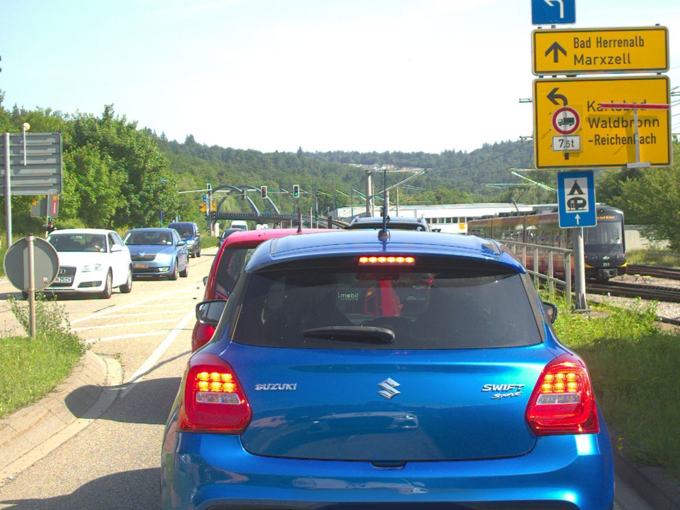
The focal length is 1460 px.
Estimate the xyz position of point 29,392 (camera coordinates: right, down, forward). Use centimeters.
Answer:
(-240, 106, 1124)

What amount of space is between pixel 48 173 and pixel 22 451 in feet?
170

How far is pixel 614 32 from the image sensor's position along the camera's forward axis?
19144 millimetres

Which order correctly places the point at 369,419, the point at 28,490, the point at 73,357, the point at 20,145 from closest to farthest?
the point at 369,419, the point at 28,490, the point at 73,357, the point at 20,145

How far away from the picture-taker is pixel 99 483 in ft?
28.3

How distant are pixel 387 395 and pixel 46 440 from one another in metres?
5.35

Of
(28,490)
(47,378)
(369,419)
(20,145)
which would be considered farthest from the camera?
(20,145)

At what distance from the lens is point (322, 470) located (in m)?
5.24

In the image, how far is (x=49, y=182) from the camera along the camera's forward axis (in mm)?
60169

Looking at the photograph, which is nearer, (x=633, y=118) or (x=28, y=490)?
(x=28, y=490)

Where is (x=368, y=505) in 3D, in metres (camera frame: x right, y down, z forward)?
(0.10, 0.89, 5.20)

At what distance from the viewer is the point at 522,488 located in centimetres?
521

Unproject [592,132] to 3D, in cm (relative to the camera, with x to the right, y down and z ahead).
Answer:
(332, -160, 1919)

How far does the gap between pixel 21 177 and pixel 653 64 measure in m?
44.3

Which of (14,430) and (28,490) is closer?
(28,490)

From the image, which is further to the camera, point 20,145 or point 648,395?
point 20,145

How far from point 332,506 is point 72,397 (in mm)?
6719

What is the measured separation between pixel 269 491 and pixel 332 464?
0.81 feet

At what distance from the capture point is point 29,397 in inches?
435

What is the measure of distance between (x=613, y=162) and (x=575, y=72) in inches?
50.5

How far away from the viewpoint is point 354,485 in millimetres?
5215

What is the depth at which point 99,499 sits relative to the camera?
26.7ft

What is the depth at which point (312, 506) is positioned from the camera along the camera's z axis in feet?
17.1
